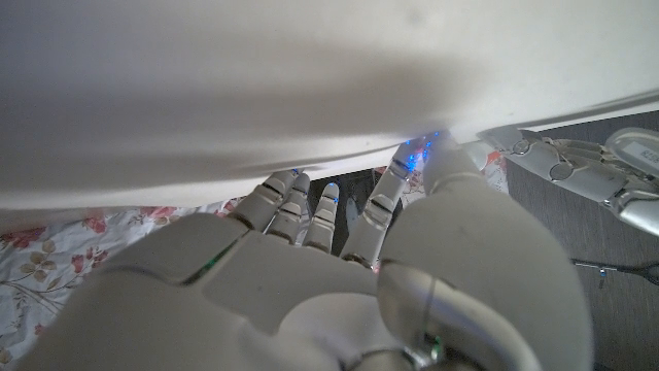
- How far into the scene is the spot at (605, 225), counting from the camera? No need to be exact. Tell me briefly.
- From where the picture was taken, the spot at (605, 225) is about 143 cm away.
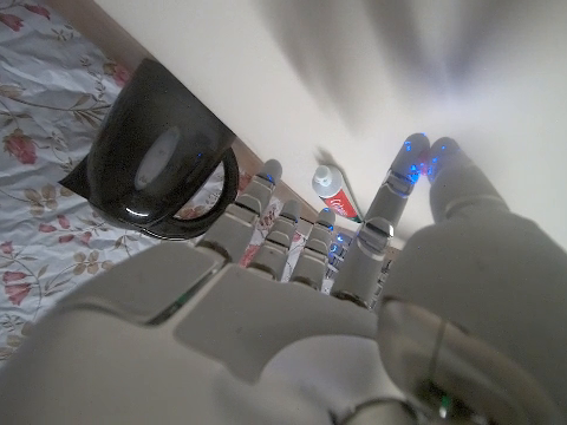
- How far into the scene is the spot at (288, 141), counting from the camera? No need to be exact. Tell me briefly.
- From where the picture was taken, the spot at (288, 141) is about 33 cm away.
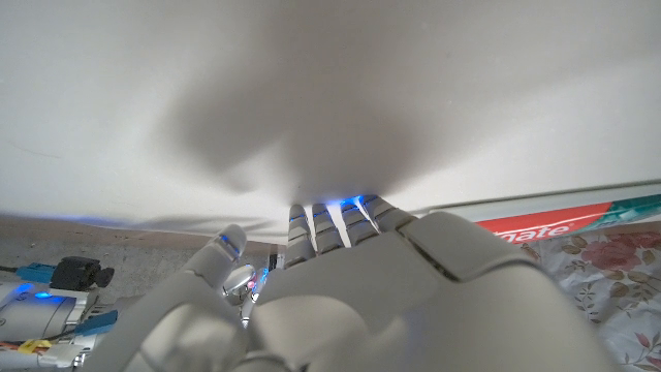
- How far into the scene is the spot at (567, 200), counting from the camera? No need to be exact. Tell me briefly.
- From where the picture was taken, the spot at (567, 200) is about 16 cm away.
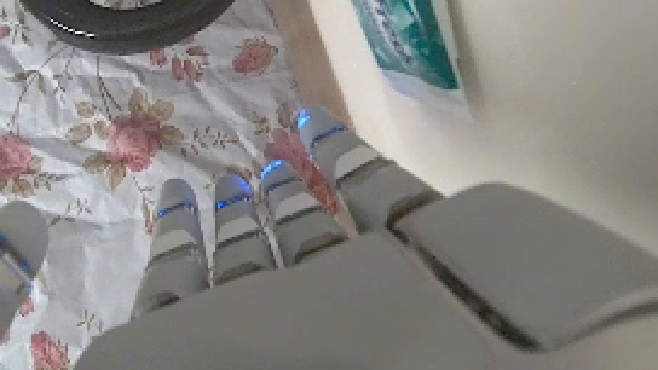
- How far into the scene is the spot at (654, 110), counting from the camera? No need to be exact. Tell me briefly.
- From where the picture was taken, the spot at (654, 110) is about 12 cm away.
